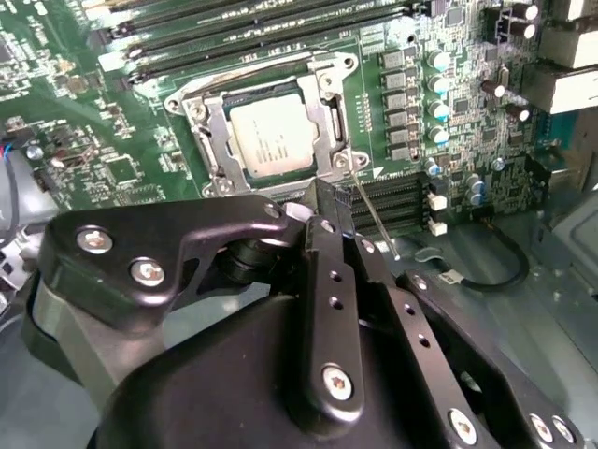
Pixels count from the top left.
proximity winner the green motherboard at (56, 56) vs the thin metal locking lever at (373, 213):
green motherboard
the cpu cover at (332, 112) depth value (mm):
197
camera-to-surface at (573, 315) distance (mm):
180
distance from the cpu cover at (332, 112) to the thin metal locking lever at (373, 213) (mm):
70
